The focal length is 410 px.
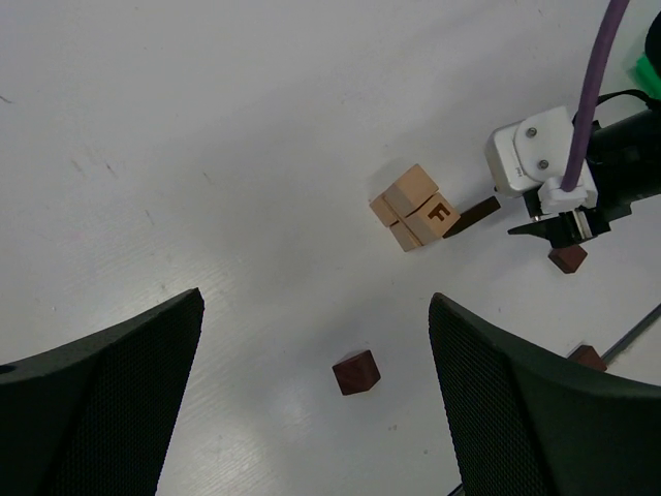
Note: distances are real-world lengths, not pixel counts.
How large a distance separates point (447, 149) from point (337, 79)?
0.467ft

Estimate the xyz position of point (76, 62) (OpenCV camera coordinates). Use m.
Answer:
(-0.242, -0.180, 0.384)

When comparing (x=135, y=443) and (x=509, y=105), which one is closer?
(x=135, y=443)

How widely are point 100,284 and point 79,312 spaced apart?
29 mm

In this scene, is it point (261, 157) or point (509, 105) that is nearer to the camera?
point (261, 157)

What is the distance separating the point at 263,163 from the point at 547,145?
0.258 meters

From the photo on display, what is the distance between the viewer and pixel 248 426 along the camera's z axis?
360 millimetres

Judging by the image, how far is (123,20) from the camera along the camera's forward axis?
399mm

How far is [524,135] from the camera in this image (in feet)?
0.757

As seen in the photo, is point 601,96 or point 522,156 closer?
point 522,156

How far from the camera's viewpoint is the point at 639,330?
0.453 meters

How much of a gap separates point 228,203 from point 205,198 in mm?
22

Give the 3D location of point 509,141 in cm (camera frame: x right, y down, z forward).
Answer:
(10.6, -6.4, 23.5)

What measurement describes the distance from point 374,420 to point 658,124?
0.318 m

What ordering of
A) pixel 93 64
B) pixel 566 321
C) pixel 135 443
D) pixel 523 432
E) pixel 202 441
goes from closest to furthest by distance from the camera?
pixel 523 432 < pixel 135 443 < pixel 202 441 < pixel 93 64 < pixel 566 321

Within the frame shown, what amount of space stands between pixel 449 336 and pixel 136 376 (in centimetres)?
8.7

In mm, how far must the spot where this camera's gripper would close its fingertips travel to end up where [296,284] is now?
241

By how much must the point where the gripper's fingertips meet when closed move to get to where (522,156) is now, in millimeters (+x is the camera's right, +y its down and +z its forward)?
(117, -72, 82)

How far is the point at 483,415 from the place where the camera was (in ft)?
0.307

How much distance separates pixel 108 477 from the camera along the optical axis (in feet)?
0.290

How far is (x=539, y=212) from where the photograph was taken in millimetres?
237

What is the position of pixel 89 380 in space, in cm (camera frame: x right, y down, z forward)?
(-4.8, 2.6, 8.0)

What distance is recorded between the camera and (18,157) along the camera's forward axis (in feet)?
1.181

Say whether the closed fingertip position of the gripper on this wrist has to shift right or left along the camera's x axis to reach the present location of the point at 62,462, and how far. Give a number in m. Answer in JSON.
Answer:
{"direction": "left", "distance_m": 0.043}

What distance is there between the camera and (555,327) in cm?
43.4

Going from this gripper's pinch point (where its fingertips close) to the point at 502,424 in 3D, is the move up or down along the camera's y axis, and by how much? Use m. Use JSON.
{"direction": "down", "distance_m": 0.019}

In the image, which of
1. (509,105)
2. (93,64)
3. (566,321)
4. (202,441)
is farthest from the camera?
(509,105)
